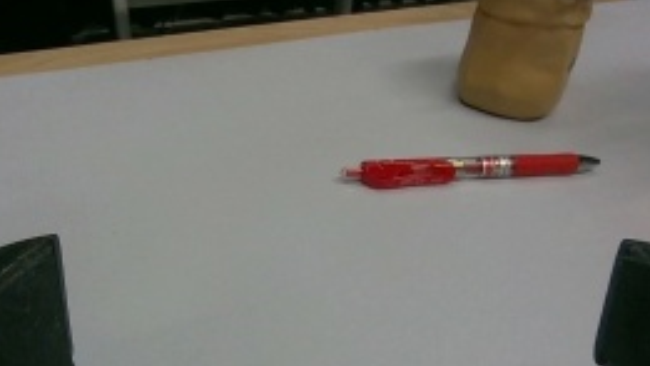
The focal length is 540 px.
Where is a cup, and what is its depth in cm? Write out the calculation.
Pixel: (529, 18)
Endpoints: (472, 25), (575, 52)
Size in the image = √((575 - 472)² + (52 - 25)²) = 106 px
True size ≈ 6.4 cm
Distance = focal length × true size / size in the image = 540 × 6.4 / 106 = 32.6 cm
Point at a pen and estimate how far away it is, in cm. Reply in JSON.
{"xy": [414, 170], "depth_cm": 28.7}
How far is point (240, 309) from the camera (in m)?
0.219
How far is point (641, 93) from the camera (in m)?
0.394
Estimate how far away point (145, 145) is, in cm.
31.3
